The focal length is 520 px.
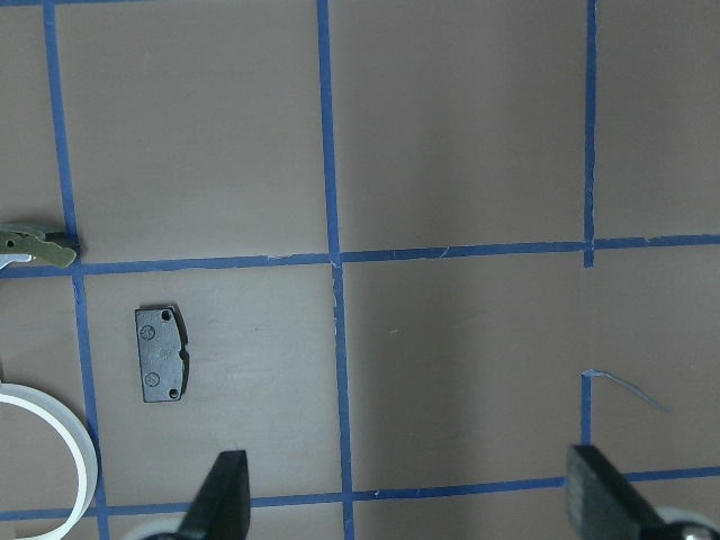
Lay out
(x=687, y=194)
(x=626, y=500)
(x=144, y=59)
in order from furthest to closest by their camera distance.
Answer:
(x=687, y=194) → (x=144, y=59) → (x=626, y=500)

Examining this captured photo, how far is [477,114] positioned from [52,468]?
527 mm

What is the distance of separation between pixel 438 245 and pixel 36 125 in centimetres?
38.0

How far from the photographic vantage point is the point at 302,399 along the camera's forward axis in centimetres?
50.5

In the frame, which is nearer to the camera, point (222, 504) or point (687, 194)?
point (222, 504)

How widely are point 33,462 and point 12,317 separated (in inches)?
5.62

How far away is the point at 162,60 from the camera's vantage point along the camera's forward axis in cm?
46.3

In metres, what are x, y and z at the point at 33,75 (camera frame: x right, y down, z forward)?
(-0.292, -0.174, 0.460)

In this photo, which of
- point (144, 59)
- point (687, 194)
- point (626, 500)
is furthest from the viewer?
point (687, 194)

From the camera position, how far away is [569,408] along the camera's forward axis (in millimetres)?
518

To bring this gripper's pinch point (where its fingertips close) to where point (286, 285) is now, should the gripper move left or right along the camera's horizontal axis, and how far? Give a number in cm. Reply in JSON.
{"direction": "left", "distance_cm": 8.5}

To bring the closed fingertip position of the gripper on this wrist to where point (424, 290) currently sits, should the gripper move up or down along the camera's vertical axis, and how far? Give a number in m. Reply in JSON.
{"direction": "up", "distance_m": 0.040}

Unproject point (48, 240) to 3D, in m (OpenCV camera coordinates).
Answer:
(-0.274, -0.028, 0.454)

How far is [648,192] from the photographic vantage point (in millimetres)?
496

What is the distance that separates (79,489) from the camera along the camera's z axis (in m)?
0.482

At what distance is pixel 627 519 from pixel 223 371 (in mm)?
434

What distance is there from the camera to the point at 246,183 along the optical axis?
47.9cm

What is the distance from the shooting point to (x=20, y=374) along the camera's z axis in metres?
0.491

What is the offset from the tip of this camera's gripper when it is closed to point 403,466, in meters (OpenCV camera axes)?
(0.028, 0.135, 0.358)

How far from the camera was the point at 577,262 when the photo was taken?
1.643ft

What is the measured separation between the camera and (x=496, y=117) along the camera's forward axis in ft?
1.580

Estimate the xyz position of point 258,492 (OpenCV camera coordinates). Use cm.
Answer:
(-10.3, 21.7, 51.5)

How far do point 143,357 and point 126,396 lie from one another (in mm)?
47

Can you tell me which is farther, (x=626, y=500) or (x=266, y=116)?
(x=266, y=116)

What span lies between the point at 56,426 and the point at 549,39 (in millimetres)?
572

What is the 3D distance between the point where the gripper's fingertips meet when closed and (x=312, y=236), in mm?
345
